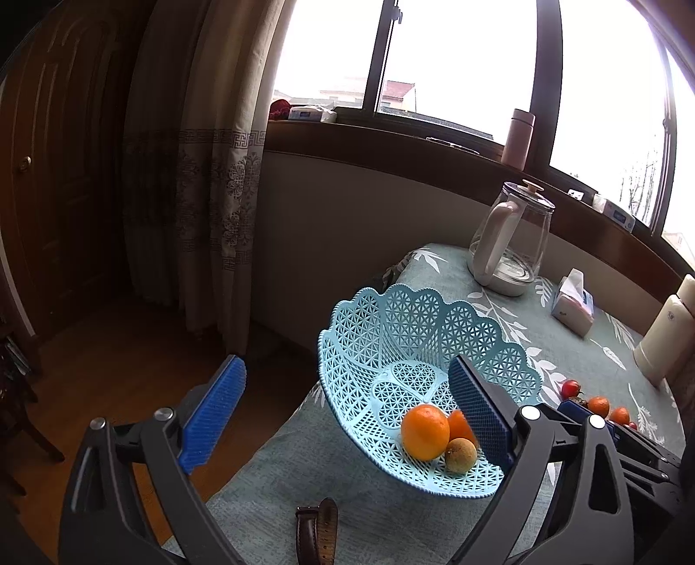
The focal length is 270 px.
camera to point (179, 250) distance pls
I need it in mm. 887 millimetres
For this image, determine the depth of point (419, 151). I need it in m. 0.601 metres
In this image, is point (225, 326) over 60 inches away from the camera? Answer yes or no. no
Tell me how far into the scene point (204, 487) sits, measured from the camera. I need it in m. 0.586 metres
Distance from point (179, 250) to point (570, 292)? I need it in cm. 119.6 centimetres
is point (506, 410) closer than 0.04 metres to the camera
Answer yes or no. no
